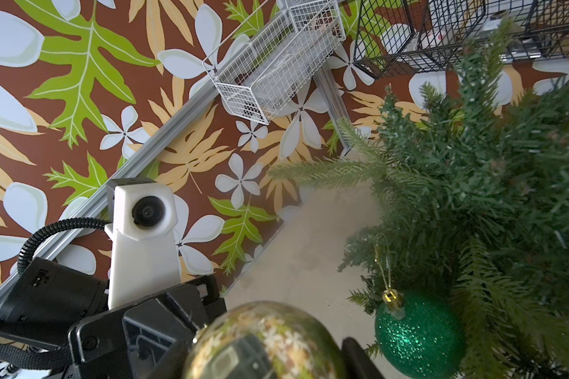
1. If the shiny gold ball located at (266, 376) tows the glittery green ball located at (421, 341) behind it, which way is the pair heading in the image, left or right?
left
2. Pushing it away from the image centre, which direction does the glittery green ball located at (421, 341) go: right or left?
right
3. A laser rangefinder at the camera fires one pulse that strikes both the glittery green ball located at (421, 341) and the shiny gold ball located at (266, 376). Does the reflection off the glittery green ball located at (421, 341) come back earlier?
no
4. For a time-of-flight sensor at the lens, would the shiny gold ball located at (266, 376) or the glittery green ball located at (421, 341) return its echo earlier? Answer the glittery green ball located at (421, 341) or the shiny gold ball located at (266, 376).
the shiny gold ball
